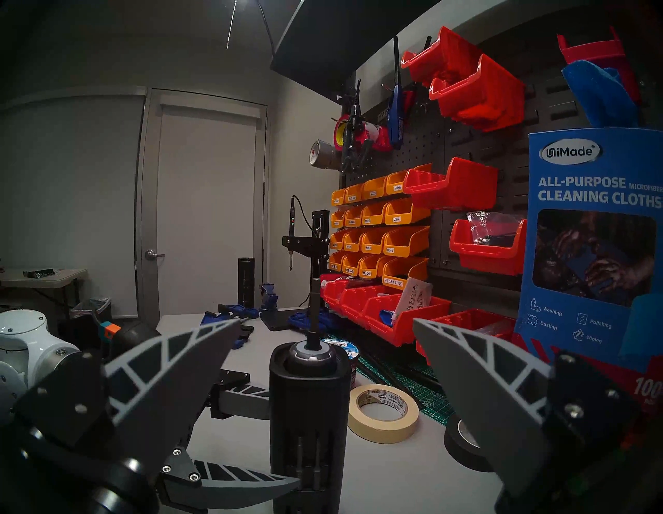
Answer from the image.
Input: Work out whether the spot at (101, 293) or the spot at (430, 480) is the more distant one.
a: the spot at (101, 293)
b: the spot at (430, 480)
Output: a
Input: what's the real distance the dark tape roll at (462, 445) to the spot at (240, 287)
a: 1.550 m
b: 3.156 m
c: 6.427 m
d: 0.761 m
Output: d
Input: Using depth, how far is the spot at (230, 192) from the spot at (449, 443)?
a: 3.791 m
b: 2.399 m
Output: b
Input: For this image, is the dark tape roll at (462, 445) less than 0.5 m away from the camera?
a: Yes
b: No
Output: a
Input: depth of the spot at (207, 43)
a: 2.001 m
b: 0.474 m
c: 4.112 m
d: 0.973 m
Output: a
